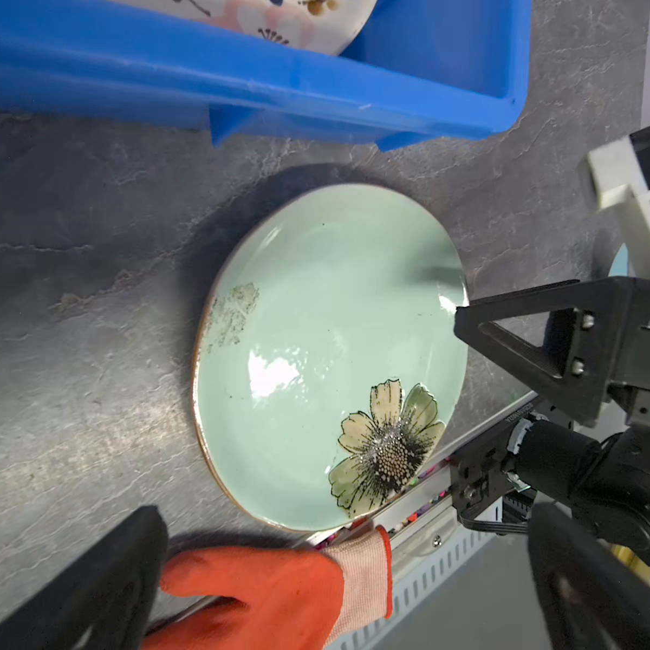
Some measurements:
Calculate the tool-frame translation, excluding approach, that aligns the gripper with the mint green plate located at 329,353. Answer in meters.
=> left 0.003m, down 0.031m
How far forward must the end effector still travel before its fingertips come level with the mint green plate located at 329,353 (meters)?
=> about 0.133m
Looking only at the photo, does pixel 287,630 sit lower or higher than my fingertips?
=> lower
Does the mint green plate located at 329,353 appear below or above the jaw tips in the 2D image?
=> above
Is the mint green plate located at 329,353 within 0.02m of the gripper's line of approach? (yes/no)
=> no
